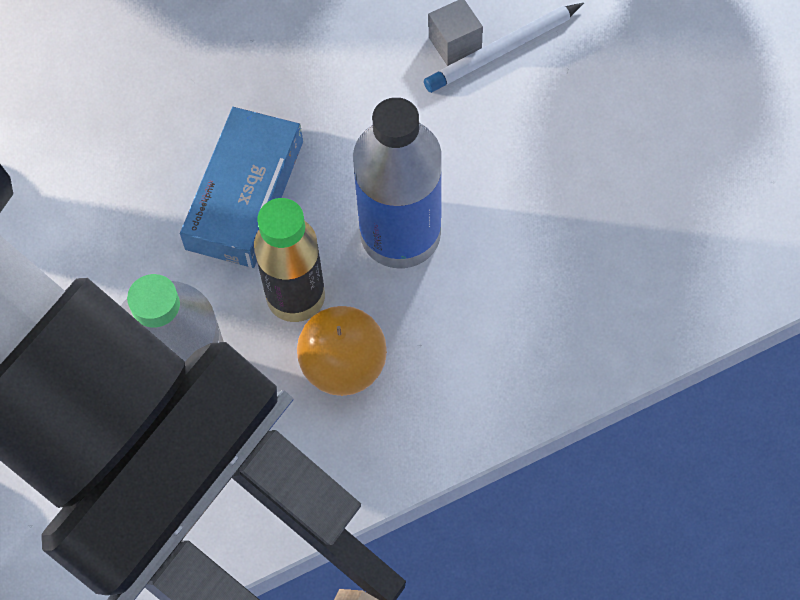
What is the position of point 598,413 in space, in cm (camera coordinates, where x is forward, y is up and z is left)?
(101.5, -7.8, -13.6)

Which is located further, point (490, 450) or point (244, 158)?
point (244, 158)

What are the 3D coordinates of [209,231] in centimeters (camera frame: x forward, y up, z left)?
(105.1, 4.9, 13.6)

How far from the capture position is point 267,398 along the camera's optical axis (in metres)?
0.573

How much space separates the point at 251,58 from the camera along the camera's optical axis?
114.7cm

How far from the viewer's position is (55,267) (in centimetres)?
107.2

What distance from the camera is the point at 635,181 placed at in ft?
3.586

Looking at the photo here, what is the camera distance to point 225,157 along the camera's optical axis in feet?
3.534

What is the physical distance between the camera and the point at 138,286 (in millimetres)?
897

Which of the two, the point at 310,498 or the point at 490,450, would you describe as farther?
the point at 490,450

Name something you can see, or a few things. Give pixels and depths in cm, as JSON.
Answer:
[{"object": "cube", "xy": [455, 31], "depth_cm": 111.7}, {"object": "bottle", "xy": [398, 186], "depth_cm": 96.5}]

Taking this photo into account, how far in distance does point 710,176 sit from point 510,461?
0.884 feet

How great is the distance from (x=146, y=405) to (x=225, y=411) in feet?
0.121

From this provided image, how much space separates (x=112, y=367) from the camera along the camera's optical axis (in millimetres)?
538

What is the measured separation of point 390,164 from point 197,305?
15.4 centimetres

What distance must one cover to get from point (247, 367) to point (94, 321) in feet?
0.211

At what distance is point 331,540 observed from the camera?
583 mm

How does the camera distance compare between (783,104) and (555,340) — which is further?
(783,104)
